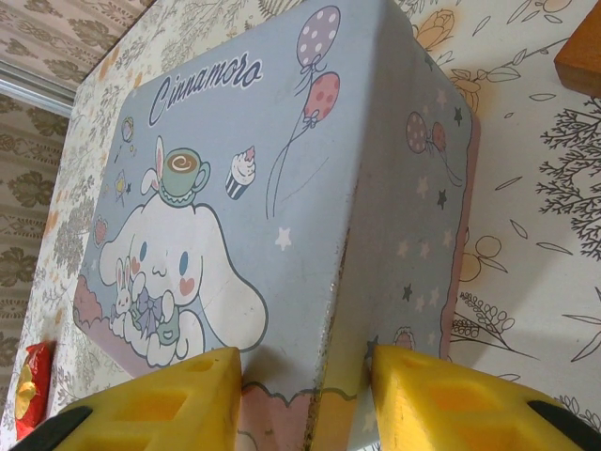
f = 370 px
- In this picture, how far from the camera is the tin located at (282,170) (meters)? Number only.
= 0.10
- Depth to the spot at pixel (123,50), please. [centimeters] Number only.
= 50
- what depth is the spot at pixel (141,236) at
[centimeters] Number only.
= 15
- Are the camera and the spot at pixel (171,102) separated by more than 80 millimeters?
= yes
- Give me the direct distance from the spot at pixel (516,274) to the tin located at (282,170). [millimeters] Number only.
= 87
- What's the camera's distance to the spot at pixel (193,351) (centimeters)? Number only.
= 11
